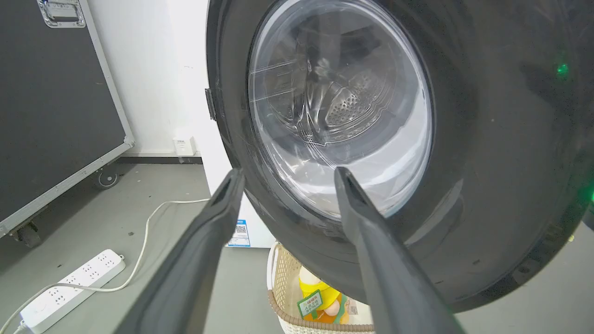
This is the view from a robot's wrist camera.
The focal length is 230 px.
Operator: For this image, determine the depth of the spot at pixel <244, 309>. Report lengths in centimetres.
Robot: about 54.9 centimetres
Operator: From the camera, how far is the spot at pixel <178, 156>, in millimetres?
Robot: about 1183 millimetres
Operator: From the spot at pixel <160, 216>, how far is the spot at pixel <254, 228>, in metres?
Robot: about 0.461 metres
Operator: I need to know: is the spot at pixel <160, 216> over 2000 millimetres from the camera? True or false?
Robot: false
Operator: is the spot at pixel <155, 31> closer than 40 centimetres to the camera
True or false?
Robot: false
